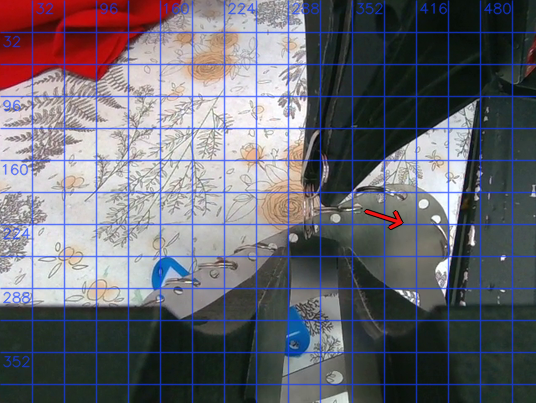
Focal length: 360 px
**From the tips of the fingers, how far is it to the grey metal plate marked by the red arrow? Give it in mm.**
37 mm.

